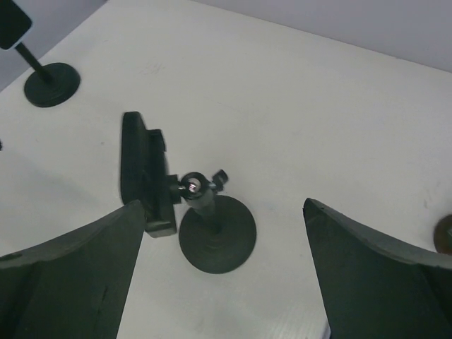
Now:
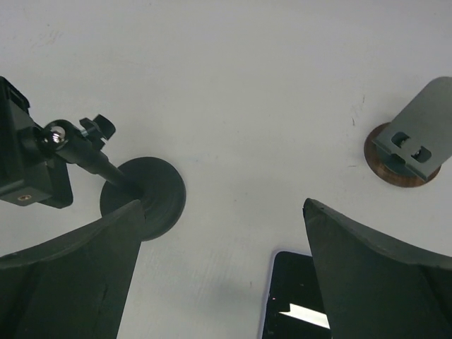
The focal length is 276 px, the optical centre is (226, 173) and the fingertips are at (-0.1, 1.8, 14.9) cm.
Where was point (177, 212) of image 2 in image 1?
[247, 252]
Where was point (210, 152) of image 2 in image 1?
[283, 202]
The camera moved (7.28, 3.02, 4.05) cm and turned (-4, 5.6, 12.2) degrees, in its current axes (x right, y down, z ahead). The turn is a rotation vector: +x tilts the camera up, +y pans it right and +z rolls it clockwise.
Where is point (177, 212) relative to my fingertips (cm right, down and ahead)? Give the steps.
Same point in image 1: (247, 252)
Lens distortion: small
With the camera's turn undone = (247, 252) rotated by (4, -5.6, -12.2) degrees = (234, 228)
Parallax in x = 234 − 177 = 57 px
Pixels from centre = 234 − 226 = 8 px
Depth = (focal length × move right − pixels from centre × move ahead) / parallax = (276 × 7.28 − 8 × 4.05) / 57 = (2009.28 − 32.4) / 57 = 1976.88 / 57 = 34.7 cm
Right of the camera = (x − centre x) × depth / focal length = (177 − 226) × 34.7 / 276 = -6.2 cm
Down from the camera = (y − centre y) × depth / focal length = (212 − 173) × 34.7 / 276 = 4.9 cm
Offset = (right, down, depth) − fingertips = (-6.2, 4.9, 34.7) − (-0.1, 1.8, 14.9) = (-6.1, 3.1, 19.8) cm
Would the fingertips close on that exact spot? no
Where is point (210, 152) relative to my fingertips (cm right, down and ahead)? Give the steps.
Same point in image 1: (283, 202)
Lens distortion: small
With the camera's turn undone = (283, 202) rotated by (4, -5.6, -12.2) degrees = (258, 173)
Parallax in x = 258 − 210 = 48 px
Pixels from centre = 258 − 226 = 32 px
Depth = (focal length × move right − pixels from centre × move ahead) / parallax = (276 × 7.28 − 32 × 4.05) / 48 = (2009.28 − 129.6) / 48 = 1879.68 / 48 = 39.2 cm
Right of the camera = (x − centre x) × depth / focal length = (210 − 226) × 39.2 / 276 = -2.3 cm
Down from the camera = (y − centre y) × depth / focal length = (152 − 173) × 39.2 / 276 = -3.0 cm
Offset = (right, down, depth) − fingertips = (-2.3, -3.0, 39.2) − (-0.1, 1.8, 14.9) = (-2.2, -4.8, 24.3) cm
Would the fingertips close on that exact spot? no
